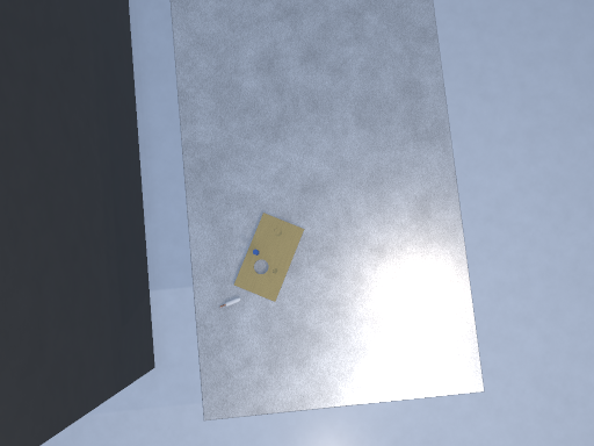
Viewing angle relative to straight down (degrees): 5
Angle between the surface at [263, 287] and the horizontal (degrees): 0
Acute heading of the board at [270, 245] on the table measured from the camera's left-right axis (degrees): 68
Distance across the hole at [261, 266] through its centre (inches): 1.3
